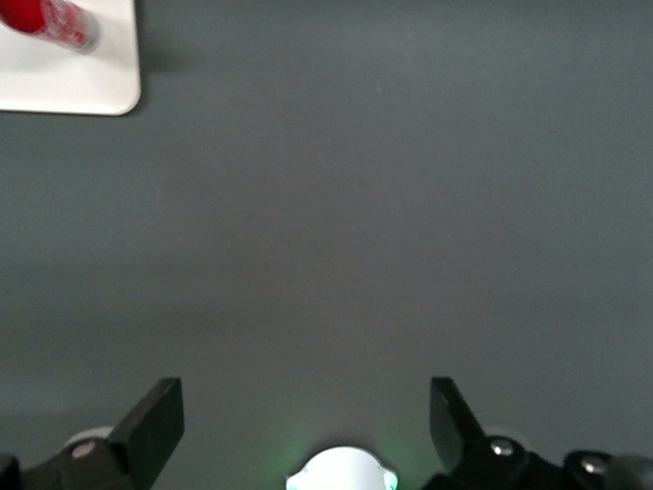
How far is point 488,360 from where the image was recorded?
695mm

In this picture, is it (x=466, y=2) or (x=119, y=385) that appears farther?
(x=119, y=385)

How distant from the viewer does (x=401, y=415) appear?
0.71 meters

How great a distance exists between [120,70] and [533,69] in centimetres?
54.0

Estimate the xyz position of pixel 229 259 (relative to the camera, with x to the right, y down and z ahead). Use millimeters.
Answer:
(-138, 20, 602)

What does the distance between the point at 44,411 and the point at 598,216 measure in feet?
2.96

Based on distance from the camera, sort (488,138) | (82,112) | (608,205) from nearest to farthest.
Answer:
(82,112) < (488,138) < (608,205)

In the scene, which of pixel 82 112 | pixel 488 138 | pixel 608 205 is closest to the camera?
pixel 82 112

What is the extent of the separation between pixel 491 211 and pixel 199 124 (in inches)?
16.92

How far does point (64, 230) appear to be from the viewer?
57.0 cm

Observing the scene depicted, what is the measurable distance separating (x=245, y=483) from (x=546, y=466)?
0.74m

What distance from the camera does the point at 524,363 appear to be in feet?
2.31

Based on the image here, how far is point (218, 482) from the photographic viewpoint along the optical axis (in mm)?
712

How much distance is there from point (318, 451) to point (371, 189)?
0.45 meters

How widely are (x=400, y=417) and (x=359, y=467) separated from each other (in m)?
0.10

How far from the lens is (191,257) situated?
596mm

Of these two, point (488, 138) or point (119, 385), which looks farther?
point (119, 385)

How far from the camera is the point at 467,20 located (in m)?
0.54

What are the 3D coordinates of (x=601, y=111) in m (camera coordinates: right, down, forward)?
(0.391, -0.190, 0.590)

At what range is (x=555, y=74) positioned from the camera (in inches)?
22.41

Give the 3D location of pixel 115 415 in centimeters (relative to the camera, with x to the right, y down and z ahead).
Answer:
(-33.1, 26.7, 65.8)

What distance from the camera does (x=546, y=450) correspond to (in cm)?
76.0
